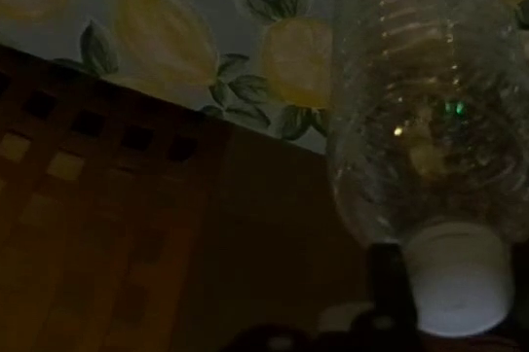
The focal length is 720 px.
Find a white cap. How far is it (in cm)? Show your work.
Position in the image: (456, 255)
Edge pixels: (449, 222), (473, 334)
Apparent span = sqrt((473 - 449)^2 + (334 - 222)^2) = 115 px
True span: about 2.6 cm
Depth = focal length * true span / apparent span = 720 * 2.6 / 115 = 16.3 cm
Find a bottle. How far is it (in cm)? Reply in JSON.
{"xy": [438, 123], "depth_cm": 18.4}
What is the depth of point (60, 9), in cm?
51.1
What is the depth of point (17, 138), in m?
0.741
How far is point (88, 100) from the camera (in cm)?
81.0
